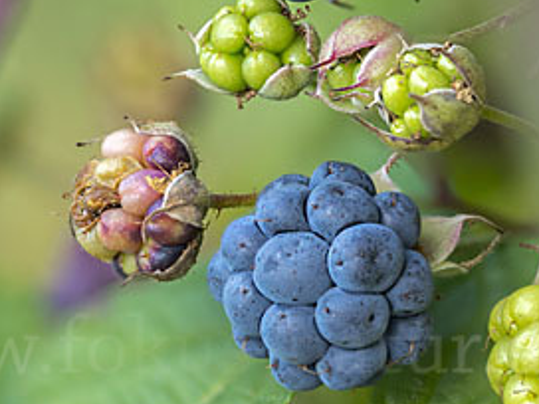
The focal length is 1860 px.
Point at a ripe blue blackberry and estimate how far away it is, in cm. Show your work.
Pixel: (325, 280)
Edge pixels: (278, 177), (373, 381)
Size in the image = √((373 − 278)² + (381 − 177)²) = 225 px
Real size ≈ 1.4 cm
Depth = focal length × real size / size in the image = 1860 × 1.4 / 225 = 11.6 cm
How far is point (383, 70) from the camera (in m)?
0.119
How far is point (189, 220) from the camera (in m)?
0.121
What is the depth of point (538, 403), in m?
0.116
